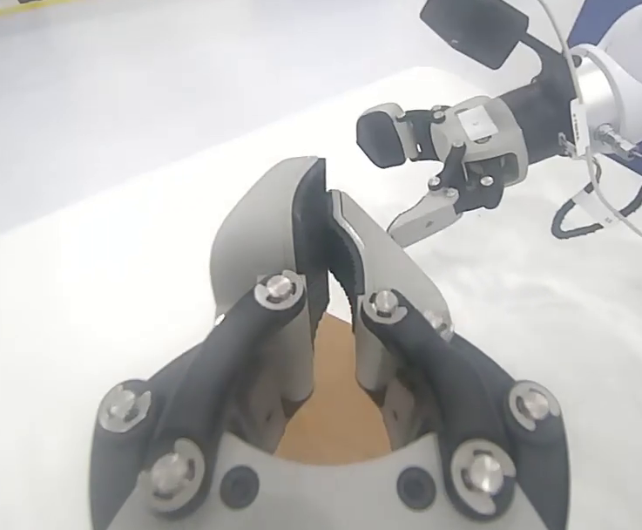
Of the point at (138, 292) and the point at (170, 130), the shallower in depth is the point at (138, 292).
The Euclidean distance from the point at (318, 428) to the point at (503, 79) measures 211.6 cm.
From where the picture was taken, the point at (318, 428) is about 29.2 cm away.
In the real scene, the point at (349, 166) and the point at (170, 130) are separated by 134.0 cm, point to point.
